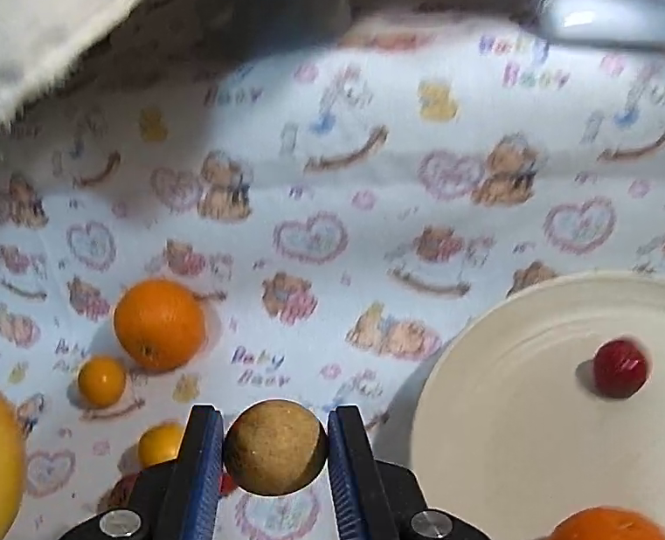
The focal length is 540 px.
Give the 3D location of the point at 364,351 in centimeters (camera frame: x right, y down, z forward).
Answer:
(1.7, 4.3, 28.2)

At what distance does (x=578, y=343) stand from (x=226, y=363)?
0.617 feet

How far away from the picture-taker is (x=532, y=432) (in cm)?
21.6

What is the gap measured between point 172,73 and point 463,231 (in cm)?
16.8

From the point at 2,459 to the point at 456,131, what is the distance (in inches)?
8.23

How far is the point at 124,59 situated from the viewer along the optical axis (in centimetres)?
31.2

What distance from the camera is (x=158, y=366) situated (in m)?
0.282

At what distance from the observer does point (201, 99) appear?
23.5 centimetres

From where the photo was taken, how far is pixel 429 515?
0.079 metres

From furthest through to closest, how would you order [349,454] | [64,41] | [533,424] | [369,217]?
[369,217], [533,424], [64,41], [349,454]

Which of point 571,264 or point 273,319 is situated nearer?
point 571,264

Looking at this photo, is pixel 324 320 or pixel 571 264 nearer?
pixel 571 264

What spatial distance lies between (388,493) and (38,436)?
258 millimetres

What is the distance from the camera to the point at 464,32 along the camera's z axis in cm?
21.6

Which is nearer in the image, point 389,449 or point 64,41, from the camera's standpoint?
point 64,41

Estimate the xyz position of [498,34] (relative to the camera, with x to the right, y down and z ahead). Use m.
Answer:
(0.074, -0.102, 0.210)

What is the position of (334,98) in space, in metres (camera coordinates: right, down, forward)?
(0.002, -0.073, 0.222)

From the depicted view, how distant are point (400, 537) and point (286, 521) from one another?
152mm

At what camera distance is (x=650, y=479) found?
0.605ft

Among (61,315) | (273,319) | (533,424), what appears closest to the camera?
(533,424)

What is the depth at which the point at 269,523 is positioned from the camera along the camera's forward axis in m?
0.210

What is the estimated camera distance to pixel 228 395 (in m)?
0.272

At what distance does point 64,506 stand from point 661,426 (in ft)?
0.943
